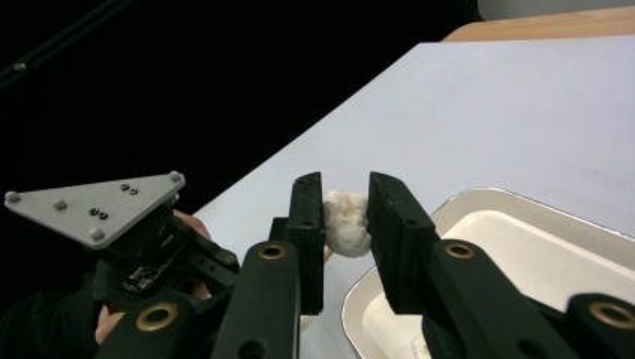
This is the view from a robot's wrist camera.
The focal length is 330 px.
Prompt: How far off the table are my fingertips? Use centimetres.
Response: 13.9

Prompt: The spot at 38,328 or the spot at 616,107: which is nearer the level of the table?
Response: spot at 616,107

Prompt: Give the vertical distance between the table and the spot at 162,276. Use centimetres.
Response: 10.7

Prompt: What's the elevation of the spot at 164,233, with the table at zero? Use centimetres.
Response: 12.6

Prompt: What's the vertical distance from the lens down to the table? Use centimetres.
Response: 20.3

